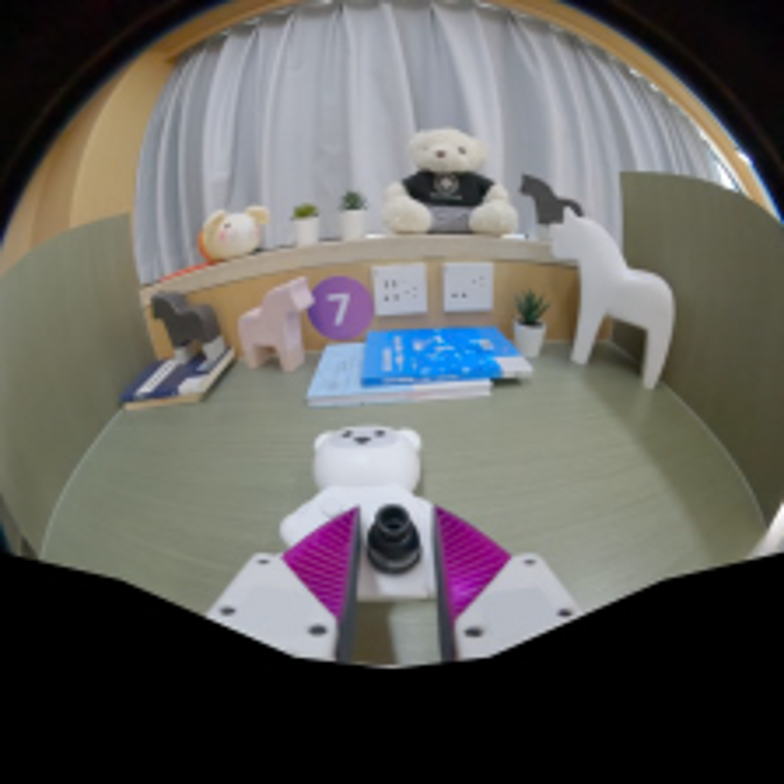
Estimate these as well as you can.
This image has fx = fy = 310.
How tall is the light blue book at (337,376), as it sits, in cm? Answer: 1.9
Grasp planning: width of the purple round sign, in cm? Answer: 11.3
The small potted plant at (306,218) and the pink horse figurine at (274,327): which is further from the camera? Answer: small potted plant
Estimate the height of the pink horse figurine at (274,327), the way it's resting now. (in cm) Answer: 13.6
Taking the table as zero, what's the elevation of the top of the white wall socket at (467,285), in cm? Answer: 14.1
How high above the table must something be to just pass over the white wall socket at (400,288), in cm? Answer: 14.3
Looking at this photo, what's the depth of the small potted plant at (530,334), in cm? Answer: 46.7
